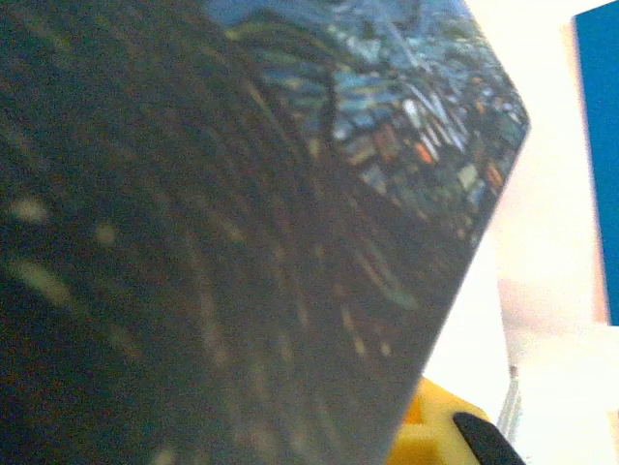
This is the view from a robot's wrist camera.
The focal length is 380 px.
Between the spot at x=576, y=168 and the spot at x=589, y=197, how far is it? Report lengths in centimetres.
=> The Euclidean distance from the spot at x=589, y=197 to the spot at x=576, y=168 measures 4.3 centimeters.
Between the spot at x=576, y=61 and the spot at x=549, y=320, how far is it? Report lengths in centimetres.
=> The Euclidean distance from the spot at x=549, y=320 to the spot at x=576, y=61 measures 36.5 centimeters.
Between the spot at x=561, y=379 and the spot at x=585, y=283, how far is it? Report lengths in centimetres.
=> The Euclidean distance from the spot at x=585, y=283 to the spot at x=561, y=379 measures 16.1 centimeters.
